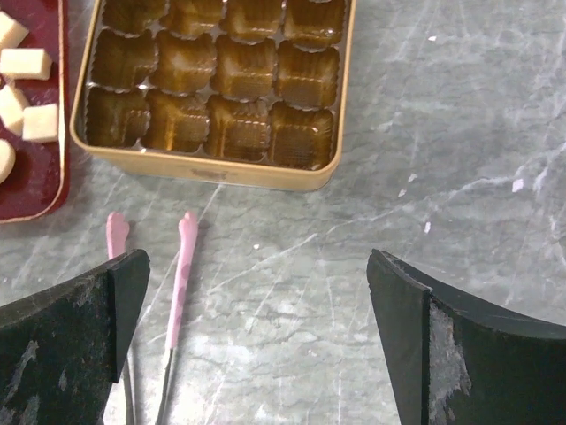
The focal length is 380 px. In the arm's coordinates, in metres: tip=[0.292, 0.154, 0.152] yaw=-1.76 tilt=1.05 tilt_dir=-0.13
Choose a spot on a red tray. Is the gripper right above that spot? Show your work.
Red tray: at (31, 194)
Going straight down, the gripper lands at: (283, 268)
Offset right in the picture ≈ -0.203 m
Offset up in the picture ≈ 0.059 m
Picture right, in the arm's axes = (cos(yaw), sin(yaw)) = (cos(-1.76), sin(-1.76)) = (-0.188, -0.982)
Picture up, in the arm's axes = (-sin(yaw), cos(yaw)) = (0.982, -0.188)
Move = offset right · picture right + offset up · picture up = -0.203 · (-0.188, -0.982) + 0.059 · (0.982, -0.188) = (0.096, 0.188) m
Target = tip + move = (0.292, 0.154) + (0.096, 0.188) = (0.388, 0.342) m
Distance to move = √(0.096² + 0.188²) = 0.211 m
Lined up (within 0.02 m)? 0.211 ≥ 0.02, so no
